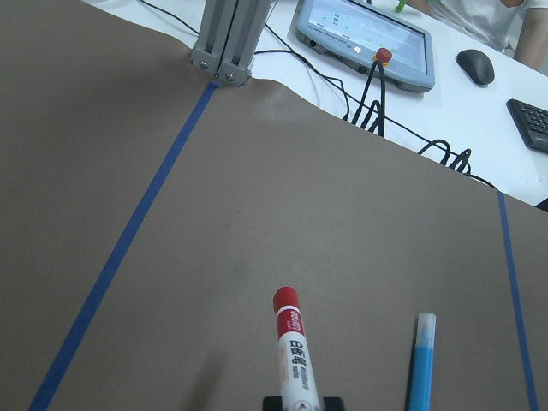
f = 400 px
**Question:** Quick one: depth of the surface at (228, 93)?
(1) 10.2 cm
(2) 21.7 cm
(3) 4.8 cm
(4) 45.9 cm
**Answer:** (4) 45.9 cm

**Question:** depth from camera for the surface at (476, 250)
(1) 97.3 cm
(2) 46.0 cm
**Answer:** (2) 46.0 cm

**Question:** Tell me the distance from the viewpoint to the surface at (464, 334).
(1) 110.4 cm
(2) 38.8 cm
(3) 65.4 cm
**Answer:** (2) 38.8 cm

